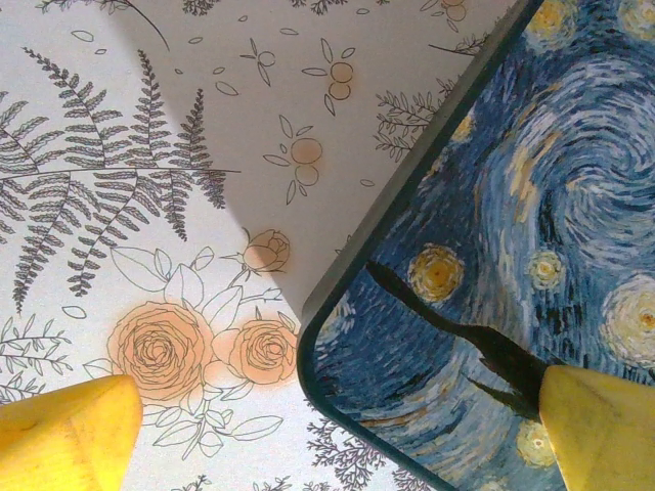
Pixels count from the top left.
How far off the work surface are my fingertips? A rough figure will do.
7cm
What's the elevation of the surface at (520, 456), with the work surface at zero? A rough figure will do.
6cm
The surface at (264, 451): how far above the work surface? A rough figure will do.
0cm
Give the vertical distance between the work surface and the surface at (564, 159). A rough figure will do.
6cm
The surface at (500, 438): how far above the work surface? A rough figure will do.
6cm
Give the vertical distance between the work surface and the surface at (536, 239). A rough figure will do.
6cm
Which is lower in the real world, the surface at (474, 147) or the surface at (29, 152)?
the surface at (29, 152)
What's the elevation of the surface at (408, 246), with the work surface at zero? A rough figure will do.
6cm
